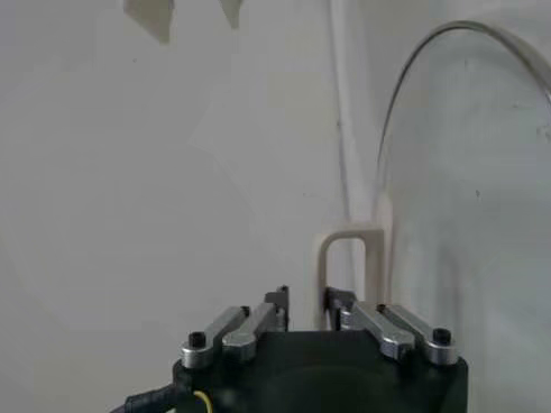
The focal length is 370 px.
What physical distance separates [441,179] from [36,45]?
647mm

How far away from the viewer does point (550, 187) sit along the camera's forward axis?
0.138m

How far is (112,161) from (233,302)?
1.001 feet

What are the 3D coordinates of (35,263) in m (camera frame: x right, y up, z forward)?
(-0.402, -0.095, 0.626)

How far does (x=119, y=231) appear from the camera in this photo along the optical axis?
61.6cm

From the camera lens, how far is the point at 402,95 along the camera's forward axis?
0.937 feet

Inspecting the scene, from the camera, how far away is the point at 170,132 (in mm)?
601

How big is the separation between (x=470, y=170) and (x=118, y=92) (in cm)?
56.1

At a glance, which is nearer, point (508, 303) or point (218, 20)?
point (508, 303)

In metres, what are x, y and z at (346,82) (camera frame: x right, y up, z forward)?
(0.098, 0.171, 0.505)

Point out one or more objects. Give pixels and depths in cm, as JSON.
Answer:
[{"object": "cover", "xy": [487, 225], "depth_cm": 18.4}, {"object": "handle", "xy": [352, 271], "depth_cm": 60.8}]

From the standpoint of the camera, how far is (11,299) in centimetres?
63.4

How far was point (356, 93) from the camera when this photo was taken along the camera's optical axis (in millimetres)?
456

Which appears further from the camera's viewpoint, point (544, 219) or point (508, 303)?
point (508, 303)

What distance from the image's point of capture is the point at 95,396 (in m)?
0.644

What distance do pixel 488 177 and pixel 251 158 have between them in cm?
45.1

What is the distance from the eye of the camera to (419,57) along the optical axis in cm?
24.4
